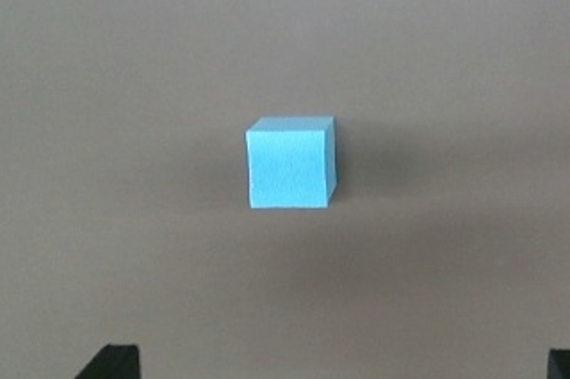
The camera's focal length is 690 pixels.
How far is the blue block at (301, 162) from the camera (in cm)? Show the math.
Physical size ≈ 6.6 cm
Opposite edges: (249, 164), (334, 161)
Apparent size = √((334 − 249)² + (164 − 161)²) = 85 px
Distance = focal length × physical size / apparent size = 690 × 6.6 / 85 = 53.6 cm
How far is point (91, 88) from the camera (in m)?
0.571
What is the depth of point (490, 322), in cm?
60.4
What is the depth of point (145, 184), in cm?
58.5
